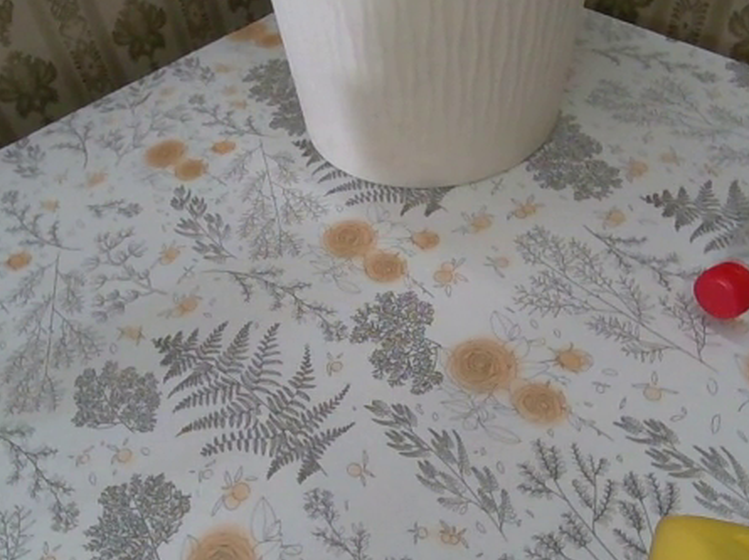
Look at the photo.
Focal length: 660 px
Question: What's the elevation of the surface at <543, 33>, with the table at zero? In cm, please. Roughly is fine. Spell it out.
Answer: eleven centimetres

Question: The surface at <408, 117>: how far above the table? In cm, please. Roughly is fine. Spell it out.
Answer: seven centimetres

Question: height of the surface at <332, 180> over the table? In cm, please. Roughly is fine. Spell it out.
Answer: zero centimetres

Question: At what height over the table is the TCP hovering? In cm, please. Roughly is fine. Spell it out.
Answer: twenty-six centimetres

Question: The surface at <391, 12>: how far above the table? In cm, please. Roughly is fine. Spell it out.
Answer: fifteen centimetres

